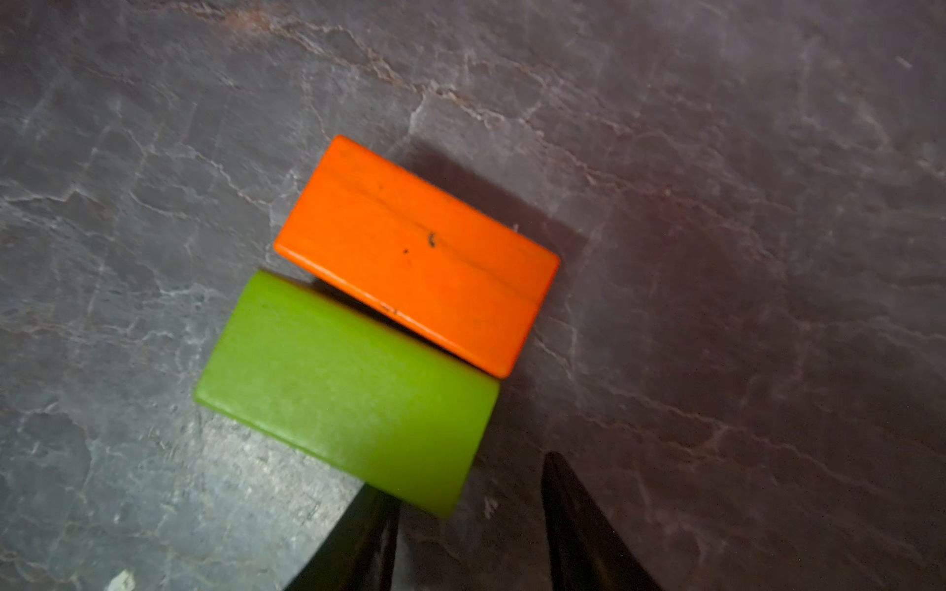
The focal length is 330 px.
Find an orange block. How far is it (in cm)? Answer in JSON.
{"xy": [376, 230], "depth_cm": 7.5}
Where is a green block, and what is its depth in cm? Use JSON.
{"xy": [313, 374], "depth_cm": 7.2}
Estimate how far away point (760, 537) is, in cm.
10.4
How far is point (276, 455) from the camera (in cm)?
9.7
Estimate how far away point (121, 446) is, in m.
0.095
